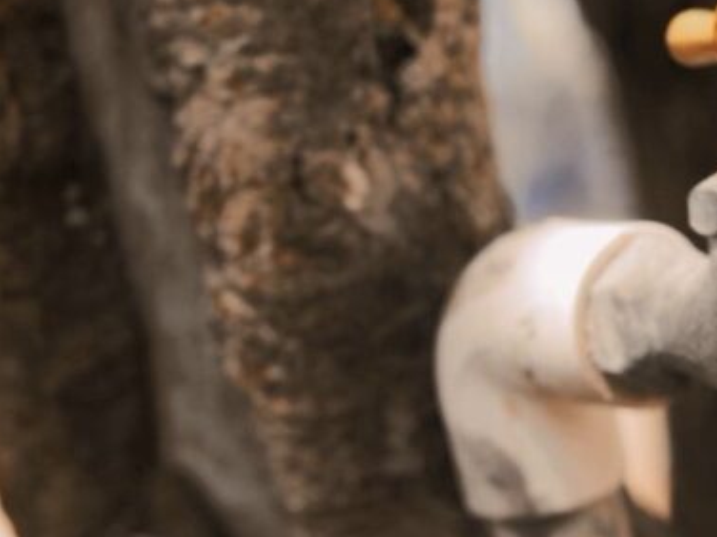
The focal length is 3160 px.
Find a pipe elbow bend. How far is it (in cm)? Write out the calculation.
Location: (529, 372)
Edge pixels: (521, 517), (536, 223)
Span in pixels = √((536 − 521)² + (517 − 223)²) = 294 px
Physical span ≈ 4.9 cm
Distance from the camera = focal length × physical span / span in pixels = 3160 × 4.9 / 294 = 52.7 cm
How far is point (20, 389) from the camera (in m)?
0.580
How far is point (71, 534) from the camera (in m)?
0.593
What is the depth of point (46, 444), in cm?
58.7
